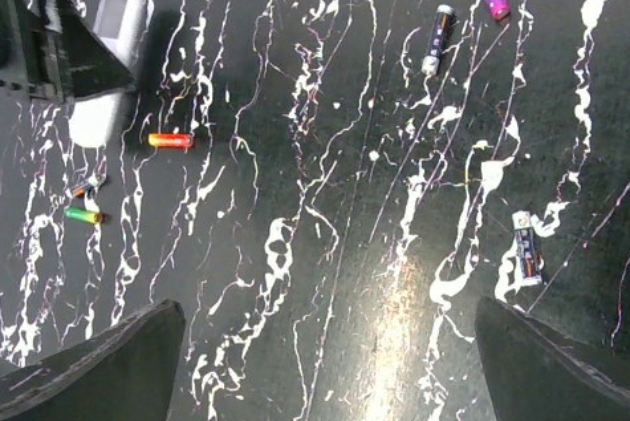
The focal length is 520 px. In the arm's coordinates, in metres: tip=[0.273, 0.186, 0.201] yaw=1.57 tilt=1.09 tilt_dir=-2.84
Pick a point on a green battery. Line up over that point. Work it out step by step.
Green battery: at (73, 213)
Going straight down, the gripper lands at: (488, 312)
Error right in the image ~ -0.375 m
Error up in the image ~ 0.096 m
Image right, in the arm's axes = (cos(yaw), sin(yaw)) = (cos(1.57), sin(1.57)) = (0.001, 1.000)
Image up, in the arm's axes = (-sin(yaw), cos(yaw)) = (-1.000, 0.001)
Move = error right * image right + error up * image up = -0.375 * (0.001, 1.000) + 0.096 * (-1.000, 0.001) = (-0.096, -0.375) m
Goal = tip + move = (0.273, 0.186) + (-0.096, -0.375) = (0.177, -0.189) m
Length of the move = sqrt((-0.096)**2 + (-0.375)**2) = 0.387 m
Lined up before the move (within 0.02 m)? 0.387 >= 0.02, so no
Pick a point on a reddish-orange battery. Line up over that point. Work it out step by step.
Reddish-orange battery: at (162, 140)
Going straight down, the gripper lands at: (488, 312)
Error right in the image ~ -0.257 m
Error up in the image ~ 0.145 m
Image right, in the arm's axes = (cos(yaw), sin(yaw)) = (cos(1.57), sin(1.57)) = (0.001, 1.000)
Image up, in the arm's axes = (-sin(yaw), cos(yaw)) = (-1.000, 0.001)
Move = error right * image right + error up * image up = -0.257 * (0.001, 1.000) + 0.145 * (-1.000, 0.001) = (-0.145, -0.257) m
Goal = tip + move = (0.273, 0.186) + (-0.145, -0.257) = (0.128, -0.071) m
Length of the move = sqrt((-0.145)**2 + (-0.257)**2) = 0.295 m
Lined up before the move (within 0.02 m)? 0.295 >= 0.02, so no
